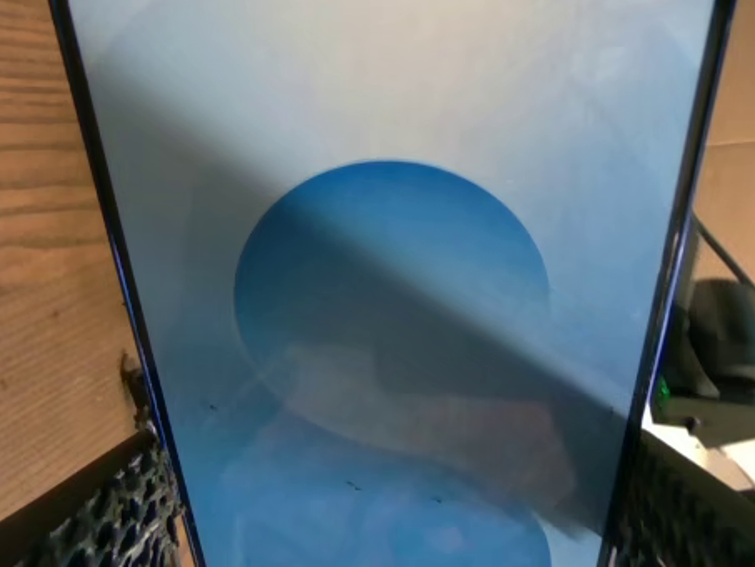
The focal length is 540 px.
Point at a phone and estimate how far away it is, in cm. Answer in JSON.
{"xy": [394, 140], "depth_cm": 6.4}
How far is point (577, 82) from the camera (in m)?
0.06
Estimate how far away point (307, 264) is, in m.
0.07
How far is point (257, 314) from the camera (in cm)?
7.4
